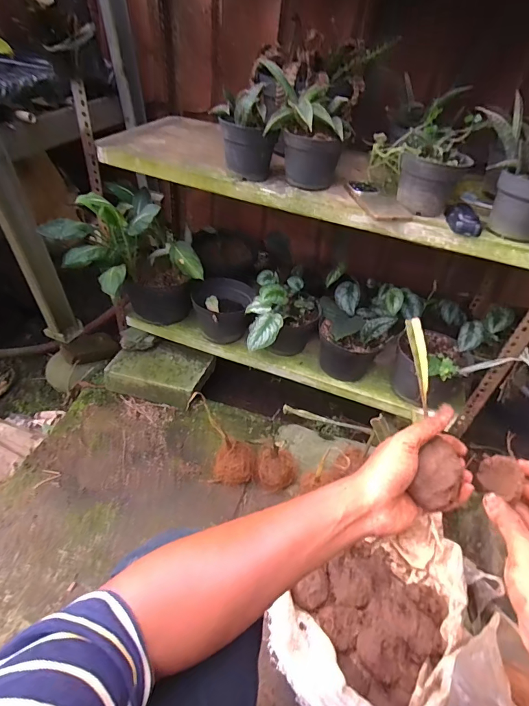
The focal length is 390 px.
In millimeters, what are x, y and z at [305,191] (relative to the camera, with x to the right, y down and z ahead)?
(82, -323, 774)

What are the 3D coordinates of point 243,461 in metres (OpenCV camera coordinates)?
(-0.049, 0.253, 0.910)

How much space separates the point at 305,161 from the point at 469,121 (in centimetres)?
30.2

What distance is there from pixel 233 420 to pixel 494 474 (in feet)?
2.552

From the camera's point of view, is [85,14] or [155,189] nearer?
[85,14]

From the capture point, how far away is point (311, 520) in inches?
13.89

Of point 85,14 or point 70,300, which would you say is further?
point 70,300

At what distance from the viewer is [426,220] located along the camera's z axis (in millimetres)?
712

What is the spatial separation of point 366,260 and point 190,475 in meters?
0.832

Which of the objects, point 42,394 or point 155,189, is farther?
point 155,189

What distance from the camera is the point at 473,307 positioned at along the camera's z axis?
1133 millimetres

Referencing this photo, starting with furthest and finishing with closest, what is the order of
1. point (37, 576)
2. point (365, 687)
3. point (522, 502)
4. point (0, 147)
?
point (0, 147) → point (37, 576) → point (365, 687) → point (522, 502)

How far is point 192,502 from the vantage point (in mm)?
915

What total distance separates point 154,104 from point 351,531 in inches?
56.77

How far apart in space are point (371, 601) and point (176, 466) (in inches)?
20.49

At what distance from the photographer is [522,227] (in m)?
0.671

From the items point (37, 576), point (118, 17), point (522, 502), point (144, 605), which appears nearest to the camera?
point (144, 605)

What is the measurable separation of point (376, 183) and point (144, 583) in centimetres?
80.2

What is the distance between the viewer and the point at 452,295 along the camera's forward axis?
115.1 cm

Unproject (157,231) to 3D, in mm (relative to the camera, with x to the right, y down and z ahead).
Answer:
(-297, -339, 1080)

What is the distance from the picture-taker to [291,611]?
2.301 ft

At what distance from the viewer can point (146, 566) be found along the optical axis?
0.317 m

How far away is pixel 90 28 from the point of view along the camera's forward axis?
2.263ft
